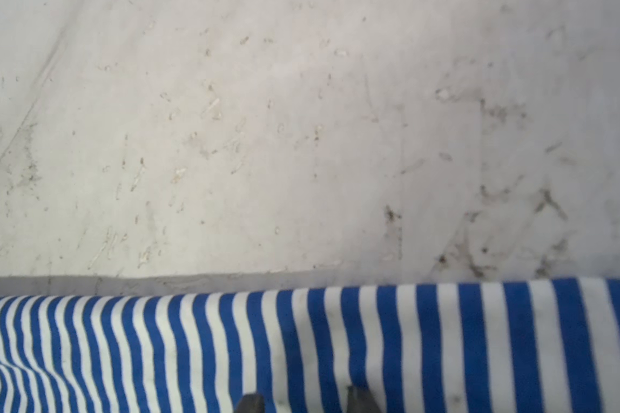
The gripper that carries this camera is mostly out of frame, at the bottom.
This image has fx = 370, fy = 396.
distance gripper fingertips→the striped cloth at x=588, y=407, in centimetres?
Estimated at 6.4 centimetres.
